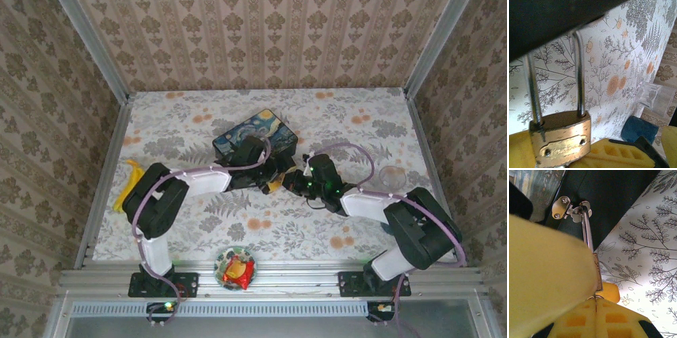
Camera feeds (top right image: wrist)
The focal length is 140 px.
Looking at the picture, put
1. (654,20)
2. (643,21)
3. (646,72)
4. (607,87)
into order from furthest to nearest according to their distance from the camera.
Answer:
(646,72)
(654,20)
(643,21)
(607,87)

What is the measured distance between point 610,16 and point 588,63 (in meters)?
0.068

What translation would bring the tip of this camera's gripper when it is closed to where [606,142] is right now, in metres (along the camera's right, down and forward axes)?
(0.005, 0.011, 0.012)

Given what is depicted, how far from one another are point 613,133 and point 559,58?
0.279 m

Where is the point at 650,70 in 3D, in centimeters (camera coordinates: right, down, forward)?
(18.9, -4.4, 43.7)

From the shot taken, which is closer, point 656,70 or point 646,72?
point 646,72

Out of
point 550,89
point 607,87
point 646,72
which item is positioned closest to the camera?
point 550,89

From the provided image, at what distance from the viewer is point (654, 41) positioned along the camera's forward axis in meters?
0.366

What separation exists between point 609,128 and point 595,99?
0.130 m

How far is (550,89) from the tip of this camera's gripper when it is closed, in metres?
0.072

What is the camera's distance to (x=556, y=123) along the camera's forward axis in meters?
0.072

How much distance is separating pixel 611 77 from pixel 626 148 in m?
0.142

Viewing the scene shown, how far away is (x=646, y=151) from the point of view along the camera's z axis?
0.132 meters

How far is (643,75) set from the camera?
38.3 cm

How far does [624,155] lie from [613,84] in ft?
0.524

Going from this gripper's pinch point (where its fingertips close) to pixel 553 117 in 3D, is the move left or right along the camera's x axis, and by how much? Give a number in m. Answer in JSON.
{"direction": "left", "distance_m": 0.028}

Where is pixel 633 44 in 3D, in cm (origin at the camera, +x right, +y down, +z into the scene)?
(7.8, -7.6, 26.1)

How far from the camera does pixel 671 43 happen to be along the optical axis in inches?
21.35

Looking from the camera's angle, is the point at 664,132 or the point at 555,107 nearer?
the point at 664,132

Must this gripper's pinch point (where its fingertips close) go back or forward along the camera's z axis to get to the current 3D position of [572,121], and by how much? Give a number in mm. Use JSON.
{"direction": "back", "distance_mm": 19}

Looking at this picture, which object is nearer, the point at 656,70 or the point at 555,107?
the point at 555,107

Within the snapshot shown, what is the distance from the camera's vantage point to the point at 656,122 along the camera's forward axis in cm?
56.9

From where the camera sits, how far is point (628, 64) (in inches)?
10.86

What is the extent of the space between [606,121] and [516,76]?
0.690ft

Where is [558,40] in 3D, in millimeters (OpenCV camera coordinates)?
(-32, -39, 125)

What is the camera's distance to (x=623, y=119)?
1.226ft

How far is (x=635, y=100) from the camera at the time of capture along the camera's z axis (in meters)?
0.399
